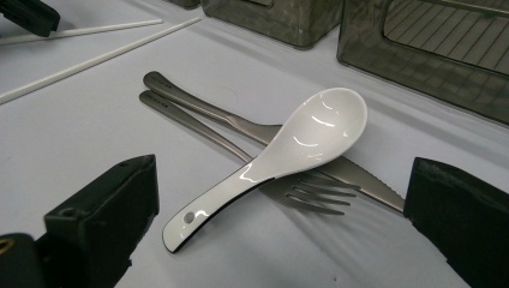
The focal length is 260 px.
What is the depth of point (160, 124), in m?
0.199
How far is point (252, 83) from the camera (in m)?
0.214
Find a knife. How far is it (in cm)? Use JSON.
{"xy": [340, 169], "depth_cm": 15.1}
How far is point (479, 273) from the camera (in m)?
0.065
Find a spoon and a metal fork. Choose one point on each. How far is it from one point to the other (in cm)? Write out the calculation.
Spoon: pixel (321, 131), depth ≈ 14.9 cm
Metal fork: pixel (295, 190), depth ≈ 14.8 cm
Difference in the image plane ≈ 3.6 cm
Depth difference = 14.9 - 14.8 = 0.1 cm
Total distance = √(difference in the image plane² + depth difference²) = √(3.6² + 0.1²) = 3.6 cm
